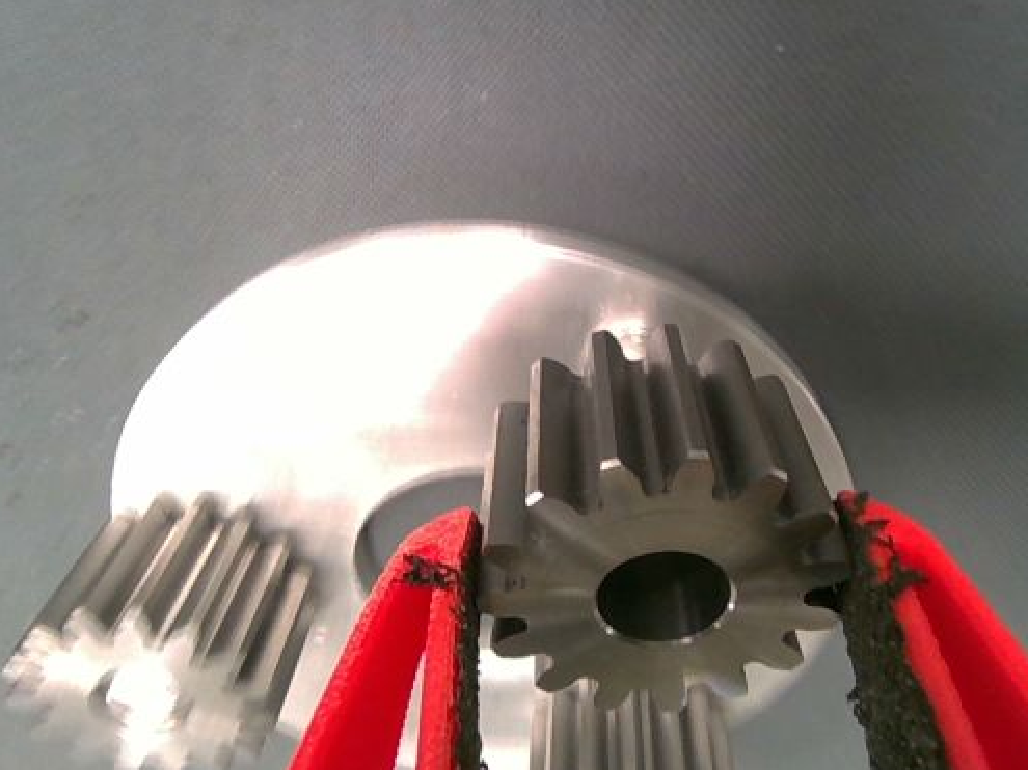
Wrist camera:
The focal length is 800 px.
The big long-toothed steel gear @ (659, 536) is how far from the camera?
Somewhere near 0.083 metres.
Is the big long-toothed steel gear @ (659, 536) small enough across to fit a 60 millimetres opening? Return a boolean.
true
